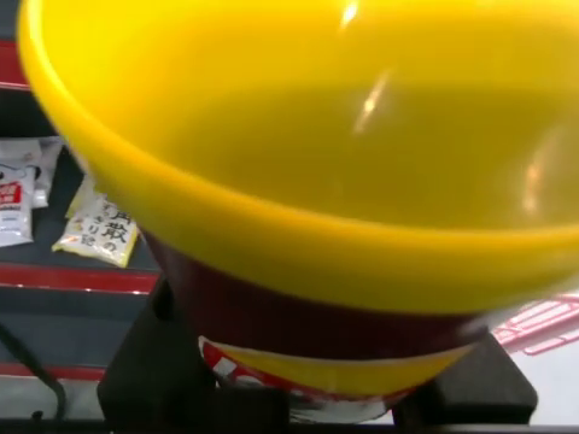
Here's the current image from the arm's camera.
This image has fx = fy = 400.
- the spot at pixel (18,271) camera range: 65.7 cm
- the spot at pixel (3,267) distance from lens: 64.8 cm
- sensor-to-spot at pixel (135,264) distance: 68.2 cm
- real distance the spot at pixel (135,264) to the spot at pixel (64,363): 46.7 cm
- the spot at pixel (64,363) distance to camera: 93.4 cm
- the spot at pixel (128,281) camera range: 68.4 cm
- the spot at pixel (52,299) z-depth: 100.4 cm
